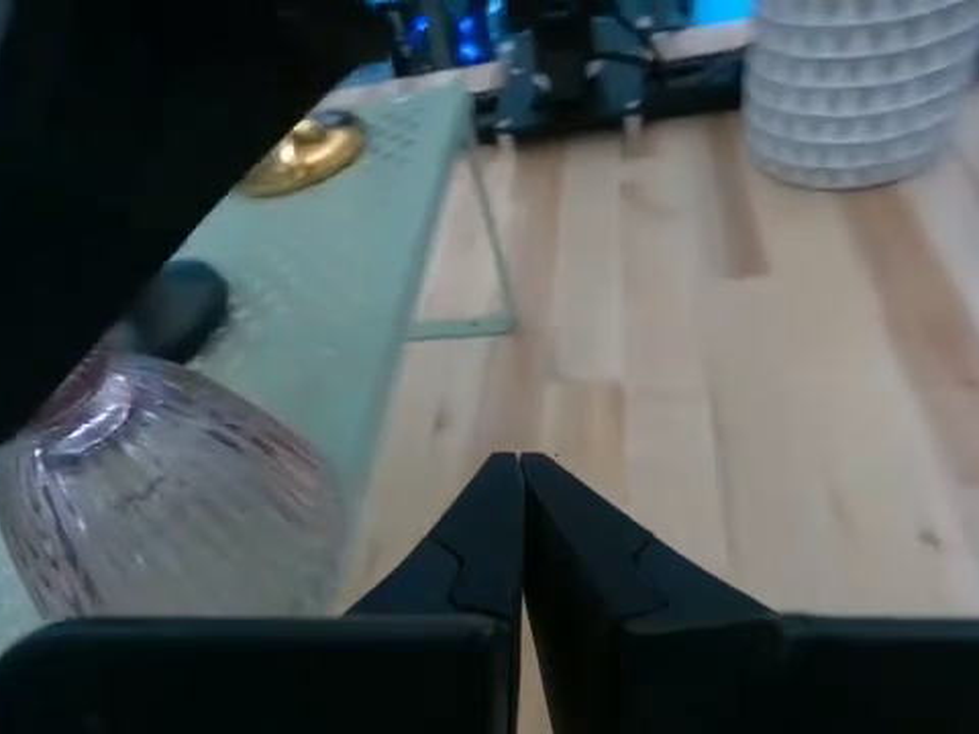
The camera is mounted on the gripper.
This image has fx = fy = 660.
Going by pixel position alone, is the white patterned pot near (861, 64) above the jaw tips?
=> yes
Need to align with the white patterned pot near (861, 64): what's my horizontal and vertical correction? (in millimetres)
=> right by 222, up by 96
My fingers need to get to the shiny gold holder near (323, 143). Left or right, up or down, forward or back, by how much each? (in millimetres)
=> left by 72, up by 52, forward by 211
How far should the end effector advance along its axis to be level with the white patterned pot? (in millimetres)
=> 325
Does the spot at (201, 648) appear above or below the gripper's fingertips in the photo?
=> below
